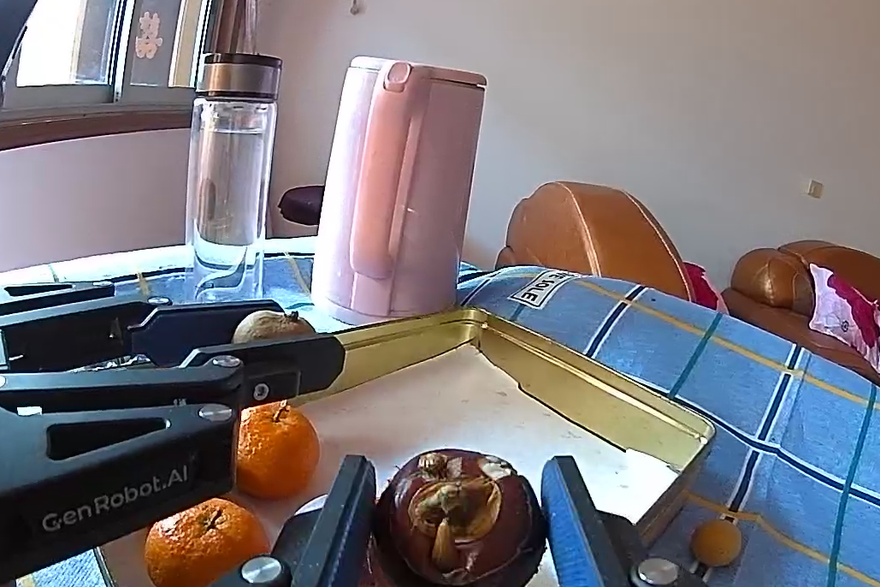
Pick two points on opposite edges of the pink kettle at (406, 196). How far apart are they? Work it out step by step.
Actual size ≈ 12.6 cm
Endpoints: (325, 184), (467, 206)
Apparent size = √((467 - 325)² + (206 - 184)²) = 144 px
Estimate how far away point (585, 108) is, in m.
2.271
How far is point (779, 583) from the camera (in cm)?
21.7
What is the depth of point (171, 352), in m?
0.153
